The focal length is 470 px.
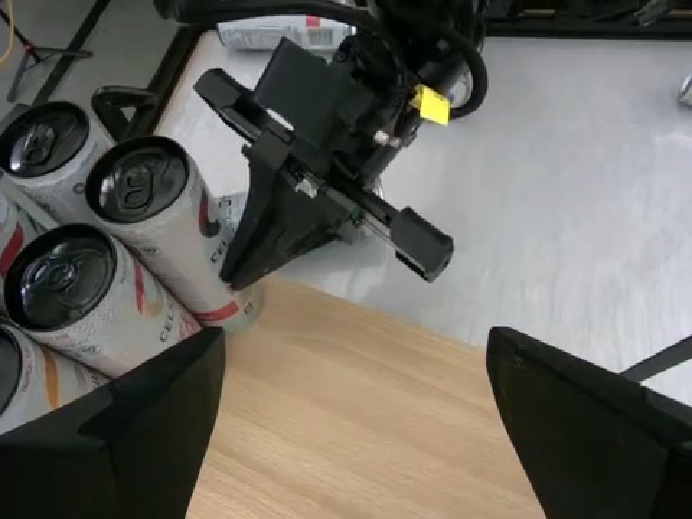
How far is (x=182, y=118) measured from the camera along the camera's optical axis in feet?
1.688

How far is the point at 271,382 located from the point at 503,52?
0.437 m

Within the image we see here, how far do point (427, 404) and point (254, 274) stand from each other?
0.468 feet

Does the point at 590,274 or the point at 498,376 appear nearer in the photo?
the point at 498,376

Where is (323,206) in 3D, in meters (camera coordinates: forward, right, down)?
(0.251, -0.013, -0.028)

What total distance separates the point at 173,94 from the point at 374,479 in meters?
0.468

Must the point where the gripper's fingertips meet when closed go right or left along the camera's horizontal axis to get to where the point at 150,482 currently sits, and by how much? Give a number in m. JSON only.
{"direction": "left", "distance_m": 0.031}

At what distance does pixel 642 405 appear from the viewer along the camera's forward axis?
0.070m

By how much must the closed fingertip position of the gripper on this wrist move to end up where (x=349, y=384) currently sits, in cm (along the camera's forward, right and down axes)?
(20.9, 0.0, 6.5)

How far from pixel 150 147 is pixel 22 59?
7.409ft

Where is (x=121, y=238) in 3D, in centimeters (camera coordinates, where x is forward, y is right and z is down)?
(22.0, -11.0, -1.0)

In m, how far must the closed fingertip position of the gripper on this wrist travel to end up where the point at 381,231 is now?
0.149

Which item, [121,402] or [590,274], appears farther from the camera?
[590,274]

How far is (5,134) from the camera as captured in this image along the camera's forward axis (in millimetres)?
242

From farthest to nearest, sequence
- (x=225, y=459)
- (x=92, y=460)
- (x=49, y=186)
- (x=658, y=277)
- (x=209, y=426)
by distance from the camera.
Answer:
(x=658, y=277) > (x=225, y=459) > (x=49, y=186) > (x=209, y=426) > (x=92, y=460)

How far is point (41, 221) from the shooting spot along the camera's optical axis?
286 mm

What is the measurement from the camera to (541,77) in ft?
1.658

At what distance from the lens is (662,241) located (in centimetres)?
40.6

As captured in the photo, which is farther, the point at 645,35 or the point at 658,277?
the point at 645,35

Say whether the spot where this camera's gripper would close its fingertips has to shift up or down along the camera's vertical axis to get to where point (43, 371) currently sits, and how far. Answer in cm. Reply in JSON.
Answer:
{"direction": "down", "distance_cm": 2.8}

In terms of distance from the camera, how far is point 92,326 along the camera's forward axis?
0.639 feet

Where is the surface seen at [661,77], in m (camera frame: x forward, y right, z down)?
(0.492, 0.315, -0.183)

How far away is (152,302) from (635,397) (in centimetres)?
20.4

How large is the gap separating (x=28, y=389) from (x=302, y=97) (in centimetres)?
17.0

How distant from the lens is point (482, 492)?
281 mm

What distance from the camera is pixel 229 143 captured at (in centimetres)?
49.1

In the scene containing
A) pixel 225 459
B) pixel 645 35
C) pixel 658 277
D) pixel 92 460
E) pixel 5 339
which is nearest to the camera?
pixel 92 460
